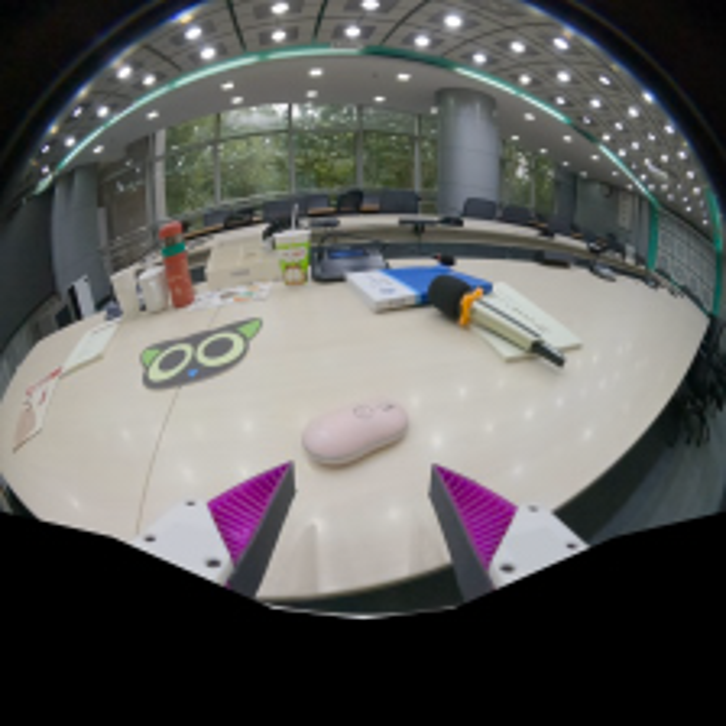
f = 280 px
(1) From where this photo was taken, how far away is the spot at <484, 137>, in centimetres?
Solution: approx. 282.6 centimetres
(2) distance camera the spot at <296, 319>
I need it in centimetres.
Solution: approx. 51.2 centimetres
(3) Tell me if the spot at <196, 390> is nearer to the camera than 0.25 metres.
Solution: nope
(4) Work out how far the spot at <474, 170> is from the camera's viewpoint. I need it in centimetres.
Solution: approx. 315.6 centimetres
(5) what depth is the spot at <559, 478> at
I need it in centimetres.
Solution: approx. 21.3 centimetres
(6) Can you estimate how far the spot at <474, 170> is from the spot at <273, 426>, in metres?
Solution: approx. 4.381 metres
